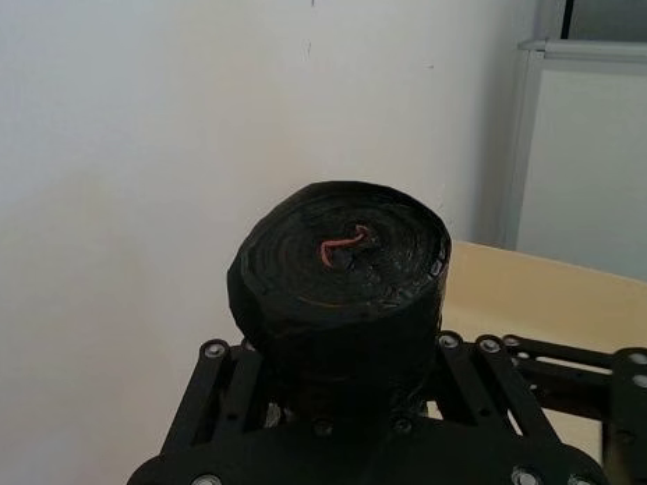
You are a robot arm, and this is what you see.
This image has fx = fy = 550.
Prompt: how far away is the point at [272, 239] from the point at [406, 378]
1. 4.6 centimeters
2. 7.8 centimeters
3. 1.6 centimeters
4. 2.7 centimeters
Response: 1

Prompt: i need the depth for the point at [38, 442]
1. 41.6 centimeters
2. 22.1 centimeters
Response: 2

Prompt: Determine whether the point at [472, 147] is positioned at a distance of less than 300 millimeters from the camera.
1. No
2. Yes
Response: 1

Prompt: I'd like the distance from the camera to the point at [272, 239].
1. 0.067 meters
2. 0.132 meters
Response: 2

